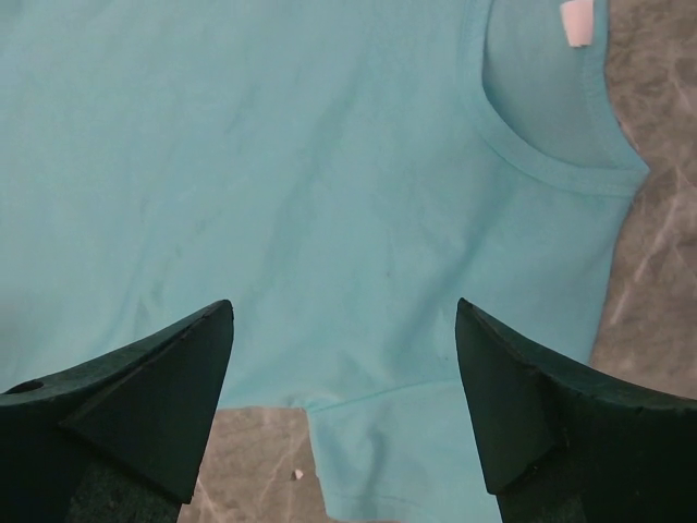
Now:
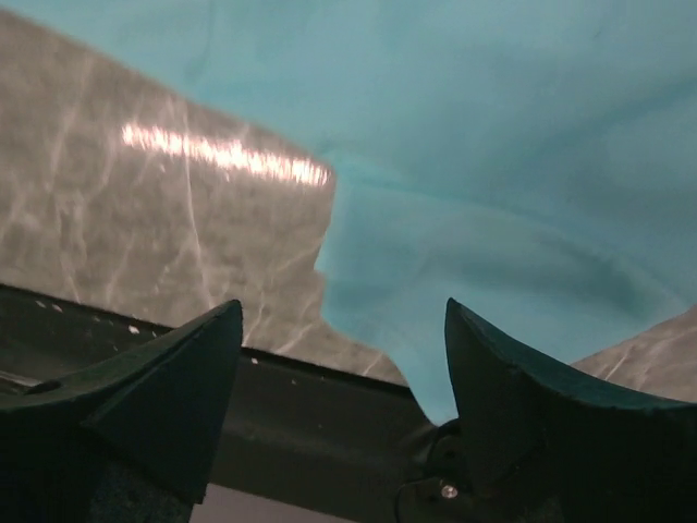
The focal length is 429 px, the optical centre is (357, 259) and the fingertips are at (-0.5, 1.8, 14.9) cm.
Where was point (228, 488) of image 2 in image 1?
out of view
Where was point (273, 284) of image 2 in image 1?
[262, 512]
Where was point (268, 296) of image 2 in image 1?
[261, 521]
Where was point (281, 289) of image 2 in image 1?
[267, 513]
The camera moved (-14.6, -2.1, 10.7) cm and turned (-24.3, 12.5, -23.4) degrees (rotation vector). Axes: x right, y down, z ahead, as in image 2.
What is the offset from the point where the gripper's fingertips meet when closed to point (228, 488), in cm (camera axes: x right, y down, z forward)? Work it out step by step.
In image 1: out of view, so can't triangulate
Depth ≈ 30.6 cm
Right of the camera ≈ -9.4 cm
Down from the camera ≈ 16.5 cm
From the fingertips = (right, down, depth) − fingertips = (-9.4, 16.5, 30.6) − (-0.5, 1.8, 14.9) = (-8.9, 14.7, 15.7) cm
Would closing now pinch that exact spot? no
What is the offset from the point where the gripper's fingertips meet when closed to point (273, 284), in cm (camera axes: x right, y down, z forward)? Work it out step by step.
In image 1: (262, 512)
Lens distortion: small
With the camera's turn undone = (262, 512) rotated by (24.3, -12.5, 23.4) degrees = (120, 249)
Shift in x = 120 − 273 = -153 px
Pixels from centre = 120 − 357 = -237 px
Depth = (focal length × move right − pixels from centre × move ahead) ÷ shift = (429 × (-14.6) − (-237) × 10.7) ÷ (-153) = (-6263.4 − (-2535.9)) ÷ (-153) = -3727.5 ÷ (-153) = 24.4 cm
Right of the camera = (x − centre x) × depth ÷ focal length = (273 − 357) × 24.4 ÷ 429 = -4.8 cm
Down from the camera = (y − centre y) × depth ÷ focal length = (284 − 259) × 24.4 ÷ 429 = 1.4 cm
From the fingertips = (right, down, depth) − fingertips = (-4.8, 1.4, 24.4) − (-0.5, 1.8, 14.9) = (-4.3, -0.4, 9.5) cm
Would closing now pinch that exact spot? no
